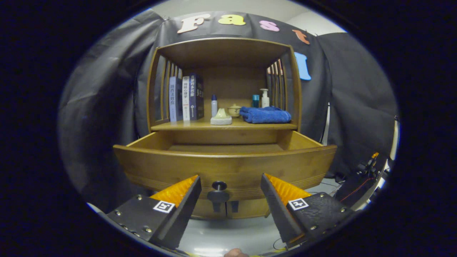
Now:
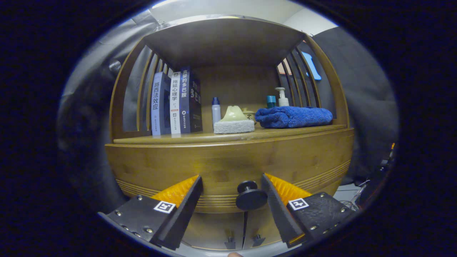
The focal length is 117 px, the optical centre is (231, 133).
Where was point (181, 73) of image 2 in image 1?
[189, 78]
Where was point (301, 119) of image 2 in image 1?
[260, 119]
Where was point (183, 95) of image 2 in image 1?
[192, 94]
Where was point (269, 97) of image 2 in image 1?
[254, 96]
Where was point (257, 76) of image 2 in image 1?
[249, 76]
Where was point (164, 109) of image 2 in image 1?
[178, 103]
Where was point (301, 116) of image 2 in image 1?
[260, 117]
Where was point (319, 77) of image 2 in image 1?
[309, 77]
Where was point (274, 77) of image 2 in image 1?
[262, 78]
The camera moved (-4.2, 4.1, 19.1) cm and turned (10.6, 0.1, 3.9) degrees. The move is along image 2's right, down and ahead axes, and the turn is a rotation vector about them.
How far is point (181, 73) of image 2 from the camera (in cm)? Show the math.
In image 1: (189, 78)
Lens distortion: too large to triangulate
Estimated depth ≈ 32.2 cm
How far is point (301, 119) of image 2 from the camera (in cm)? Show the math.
In image 1: (260, 119)
Lens distortion: too large to triangulate
Estimated depth ≈ 19.8 cm
